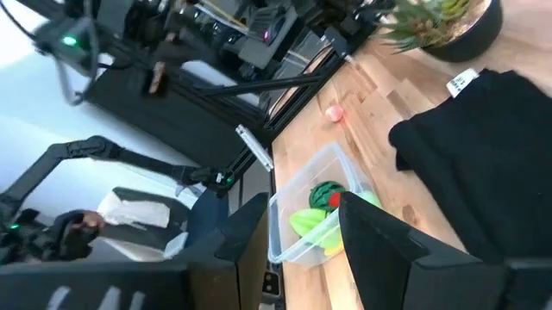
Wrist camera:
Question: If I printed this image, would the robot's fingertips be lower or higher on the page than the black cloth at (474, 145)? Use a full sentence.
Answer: In the image, the robot's fingertips appear lower than the black cloth at (474, 145).

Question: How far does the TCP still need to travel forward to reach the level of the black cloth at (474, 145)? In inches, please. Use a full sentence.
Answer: In the pointing direction, the distance still to close between the jaws and the black cloth at (474, 145) is 7.8in.

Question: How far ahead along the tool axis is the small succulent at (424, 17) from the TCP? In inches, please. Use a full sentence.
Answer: Ignoring sideways offset, the small succulent at (424, 17) is ahead of the fingertips along the gripper's pointing direction by 11.9in.

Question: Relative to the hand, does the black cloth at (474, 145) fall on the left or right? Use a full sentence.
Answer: Horizontally, the black cloth at (474, 145) is offset from the gripper to the right.

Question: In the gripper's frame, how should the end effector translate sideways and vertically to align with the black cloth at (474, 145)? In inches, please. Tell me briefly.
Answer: You'd move 8.0in right and 1.6in down.

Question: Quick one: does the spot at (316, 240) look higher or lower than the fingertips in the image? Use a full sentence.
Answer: In the image, the spot at (316, 240) appears lower than the fingertips.

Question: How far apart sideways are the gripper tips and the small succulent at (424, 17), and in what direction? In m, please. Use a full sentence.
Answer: Relative to the jaws, the side-to-side position of the small succulent at (424, 17) is 0.174m right.

